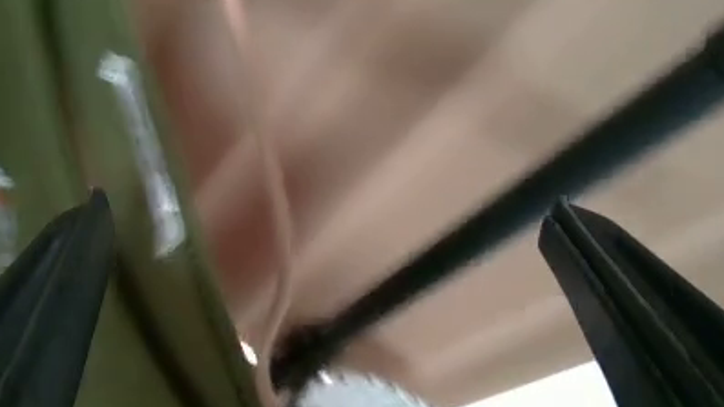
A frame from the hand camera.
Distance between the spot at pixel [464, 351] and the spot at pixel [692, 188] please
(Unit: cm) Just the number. 51.2
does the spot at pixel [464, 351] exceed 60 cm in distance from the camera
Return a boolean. True
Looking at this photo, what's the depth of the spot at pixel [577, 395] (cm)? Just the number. 110.0
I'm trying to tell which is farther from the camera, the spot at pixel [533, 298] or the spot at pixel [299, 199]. spot at pixel [533, 298]
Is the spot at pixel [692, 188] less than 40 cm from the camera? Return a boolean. False
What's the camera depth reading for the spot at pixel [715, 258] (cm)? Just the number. 85.4
